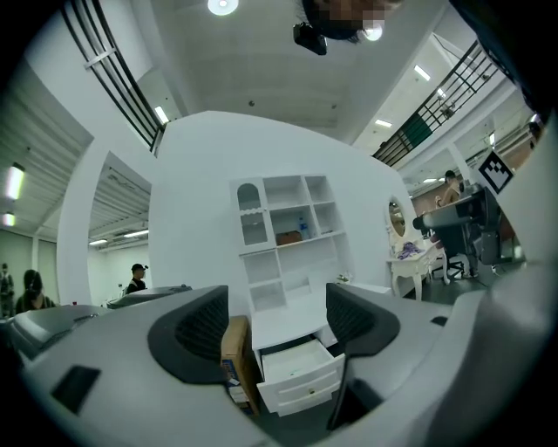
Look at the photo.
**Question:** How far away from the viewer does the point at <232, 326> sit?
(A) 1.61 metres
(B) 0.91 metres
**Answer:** B

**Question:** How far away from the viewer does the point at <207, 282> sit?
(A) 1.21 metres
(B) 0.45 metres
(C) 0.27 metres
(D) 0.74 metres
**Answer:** A

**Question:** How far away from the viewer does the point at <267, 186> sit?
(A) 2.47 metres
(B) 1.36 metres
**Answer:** B

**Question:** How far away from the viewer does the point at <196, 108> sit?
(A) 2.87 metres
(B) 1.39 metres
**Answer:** A

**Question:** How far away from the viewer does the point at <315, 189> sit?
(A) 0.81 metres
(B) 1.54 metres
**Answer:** B

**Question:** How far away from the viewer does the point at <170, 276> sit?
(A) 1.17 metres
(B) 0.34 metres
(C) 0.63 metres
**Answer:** A

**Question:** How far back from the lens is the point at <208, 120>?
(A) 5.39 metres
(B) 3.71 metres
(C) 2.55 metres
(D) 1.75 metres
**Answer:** D

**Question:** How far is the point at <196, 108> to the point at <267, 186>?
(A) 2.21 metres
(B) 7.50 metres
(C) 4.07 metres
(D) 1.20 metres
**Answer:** C

